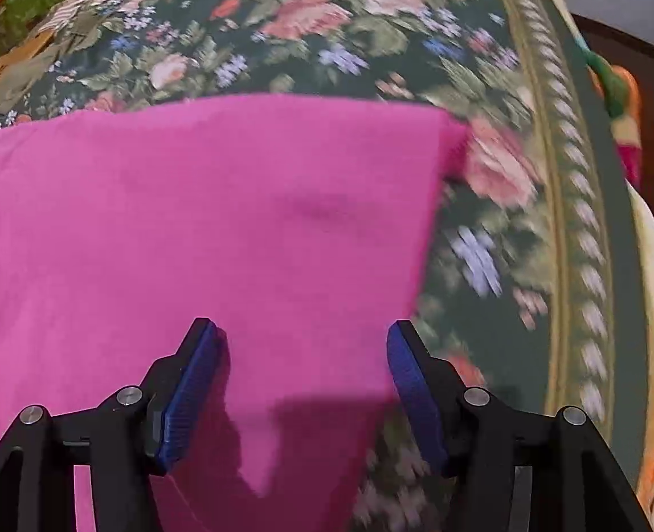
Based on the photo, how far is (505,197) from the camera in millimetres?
155

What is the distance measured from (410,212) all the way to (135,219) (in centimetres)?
11.7

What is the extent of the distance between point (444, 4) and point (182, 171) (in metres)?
0.233

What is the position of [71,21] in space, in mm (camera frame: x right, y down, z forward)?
(-466, -447, 399)

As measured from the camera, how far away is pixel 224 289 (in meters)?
0.128

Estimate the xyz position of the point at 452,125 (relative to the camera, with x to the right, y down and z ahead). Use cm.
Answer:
(5.8, -6.2, 14.4)

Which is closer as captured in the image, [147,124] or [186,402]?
[186,402]

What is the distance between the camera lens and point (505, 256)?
0.471 feet

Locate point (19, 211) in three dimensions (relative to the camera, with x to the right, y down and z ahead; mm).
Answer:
(-167, -27, 136)

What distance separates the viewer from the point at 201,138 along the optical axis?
147mm

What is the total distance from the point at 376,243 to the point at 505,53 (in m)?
0.183

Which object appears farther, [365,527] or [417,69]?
[417,69]

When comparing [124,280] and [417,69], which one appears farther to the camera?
[417,69]

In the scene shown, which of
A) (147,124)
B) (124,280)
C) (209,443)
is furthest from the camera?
(147,124)

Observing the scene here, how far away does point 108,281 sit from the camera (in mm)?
127

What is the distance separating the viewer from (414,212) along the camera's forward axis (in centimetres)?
13.9

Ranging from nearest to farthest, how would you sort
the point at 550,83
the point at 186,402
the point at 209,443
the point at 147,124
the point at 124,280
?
the point at 186,402 < the point at 209,443 < the point at 124,280 < the point at 147,124 < the point at 550,83

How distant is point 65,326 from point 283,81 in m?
0.172

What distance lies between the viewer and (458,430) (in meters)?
0.072

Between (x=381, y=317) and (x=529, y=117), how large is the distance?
0.154m

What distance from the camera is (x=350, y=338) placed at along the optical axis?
4.87 inches

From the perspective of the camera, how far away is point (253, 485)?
0.102 metres

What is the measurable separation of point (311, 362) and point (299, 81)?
0.497 ft
